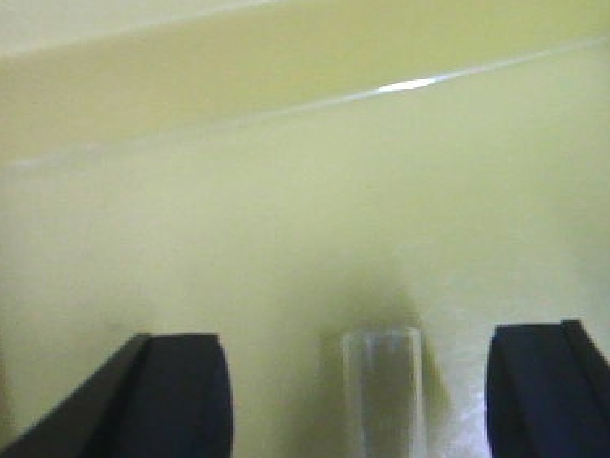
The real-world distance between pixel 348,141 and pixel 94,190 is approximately 57 mm.
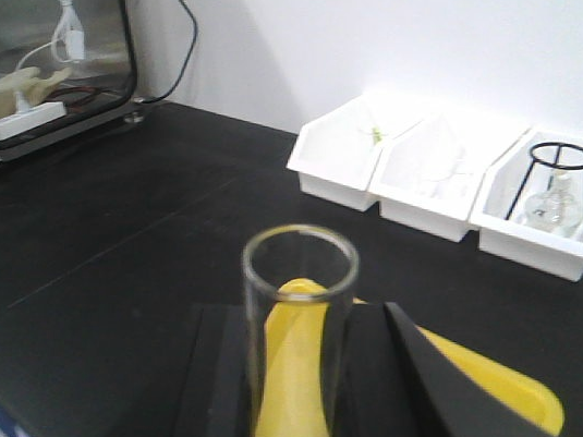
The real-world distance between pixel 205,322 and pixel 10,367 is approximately 614 mm.
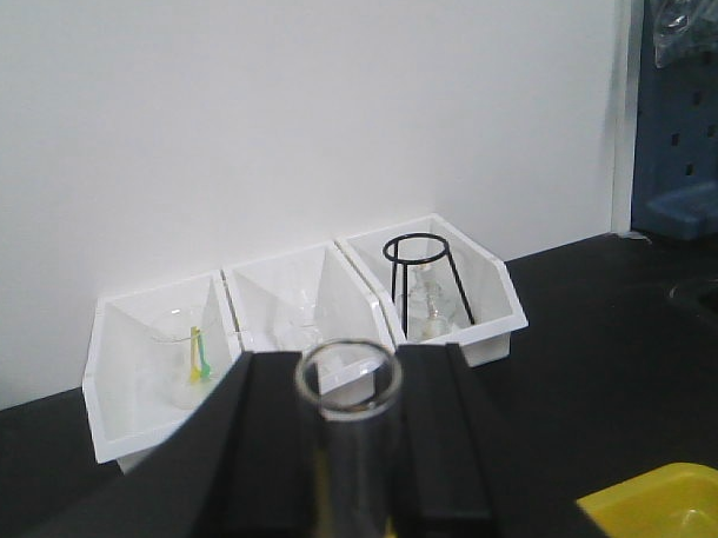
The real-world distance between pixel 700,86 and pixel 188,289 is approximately 794 mm.
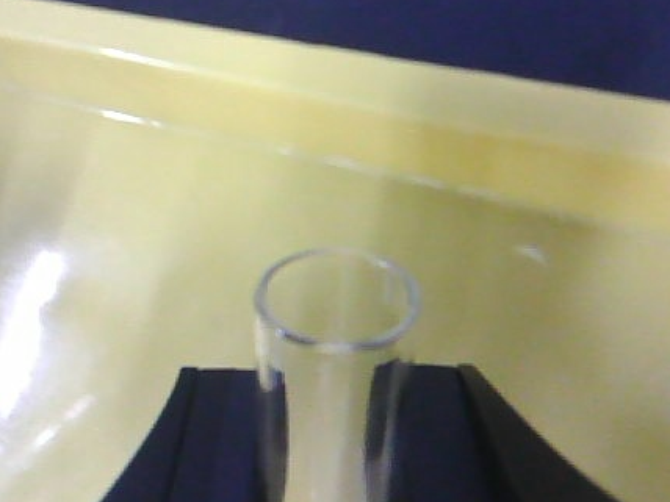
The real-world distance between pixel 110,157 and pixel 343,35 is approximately 87 mm.
